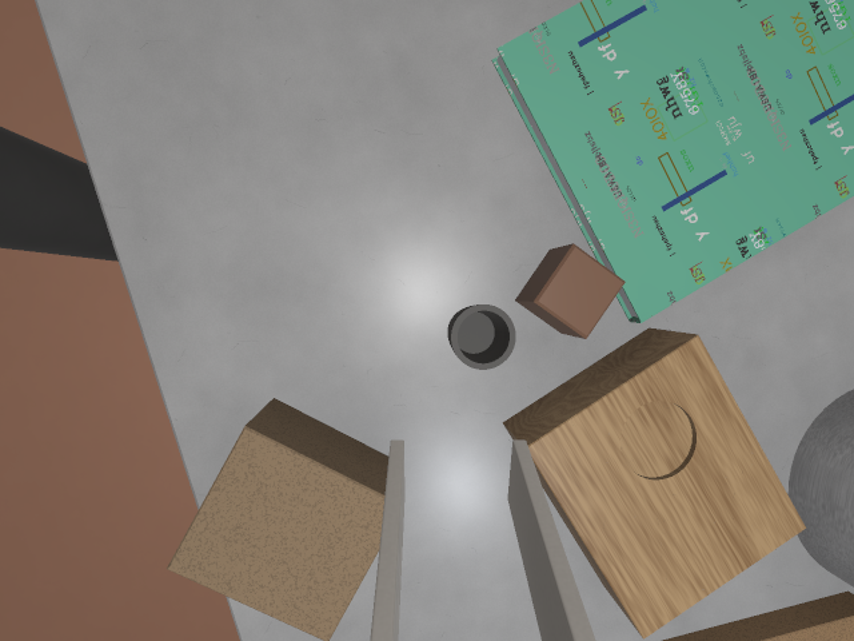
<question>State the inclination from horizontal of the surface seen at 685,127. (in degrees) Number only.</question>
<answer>0</answer>
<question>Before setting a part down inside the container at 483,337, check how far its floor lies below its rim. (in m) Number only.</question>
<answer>0.025</answer>
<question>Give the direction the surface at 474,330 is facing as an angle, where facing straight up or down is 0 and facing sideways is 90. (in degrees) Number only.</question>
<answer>0</answer>
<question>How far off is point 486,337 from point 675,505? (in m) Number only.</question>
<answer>0.120</answer>
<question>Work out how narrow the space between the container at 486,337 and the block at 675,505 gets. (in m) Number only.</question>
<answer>0.035</answer>
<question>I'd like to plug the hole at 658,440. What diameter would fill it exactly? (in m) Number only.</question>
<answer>0.038</answer>
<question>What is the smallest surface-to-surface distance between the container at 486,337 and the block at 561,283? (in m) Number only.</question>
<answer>0.012</answer>
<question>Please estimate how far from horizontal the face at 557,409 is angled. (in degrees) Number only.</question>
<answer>90</answer>
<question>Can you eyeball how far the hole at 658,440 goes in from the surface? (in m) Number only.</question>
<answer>0.003</answer>
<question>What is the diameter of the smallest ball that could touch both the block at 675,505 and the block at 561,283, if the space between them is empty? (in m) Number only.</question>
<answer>0.025</answer>
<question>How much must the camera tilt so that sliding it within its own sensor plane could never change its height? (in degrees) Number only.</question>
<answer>6</answer>
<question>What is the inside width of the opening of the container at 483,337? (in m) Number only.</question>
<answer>0.026</answer>
